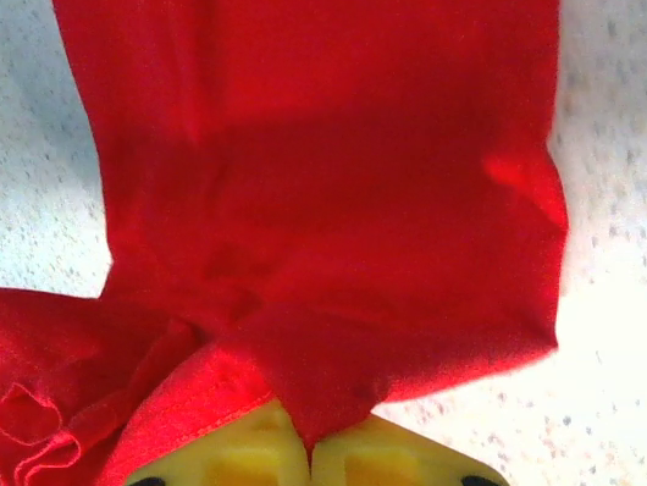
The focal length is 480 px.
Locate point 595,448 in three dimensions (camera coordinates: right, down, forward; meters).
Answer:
(0.100, 0.076, 0.178)

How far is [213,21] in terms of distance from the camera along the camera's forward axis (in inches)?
7.79

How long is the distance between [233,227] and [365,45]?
0.321 feet

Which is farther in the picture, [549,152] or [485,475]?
[549,152]

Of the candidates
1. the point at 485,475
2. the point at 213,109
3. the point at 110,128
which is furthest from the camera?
the point at 110,128

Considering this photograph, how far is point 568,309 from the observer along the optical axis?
16.9cm

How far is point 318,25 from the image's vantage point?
7.03 inches

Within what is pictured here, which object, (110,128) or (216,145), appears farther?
(110,128)

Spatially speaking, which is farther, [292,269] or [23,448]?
[292,269]

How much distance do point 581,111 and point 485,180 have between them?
0.114ft

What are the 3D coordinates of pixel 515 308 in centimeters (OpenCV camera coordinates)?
(6.7, 2.3, 16.8)

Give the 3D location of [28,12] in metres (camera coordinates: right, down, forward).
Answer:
(-0.165, -0.129, 0.259)

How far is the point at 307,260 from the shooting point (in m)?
0.206

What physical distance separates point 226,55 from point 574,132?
0.448 feet

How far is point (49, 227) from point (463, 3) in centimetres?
28.0

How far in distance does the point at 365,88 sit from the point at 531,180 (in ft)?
0.220

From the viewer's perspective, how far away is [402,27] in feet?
0.542

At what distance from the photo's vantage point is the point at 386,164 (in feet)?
0.593

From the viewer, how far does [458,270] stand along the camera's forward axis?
17.4cm

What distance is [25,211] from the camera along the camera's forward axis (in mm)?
316

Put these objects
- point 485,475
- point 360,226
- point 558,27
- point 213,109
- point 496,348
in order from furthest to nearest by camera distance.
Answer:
1. point 213,109
2. point 360,226
3. point 496,348
4. point 558,27
5. point 485,475

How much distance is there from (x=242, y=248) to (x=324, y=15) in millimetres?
105

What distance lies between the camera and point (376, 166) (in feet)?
0.599
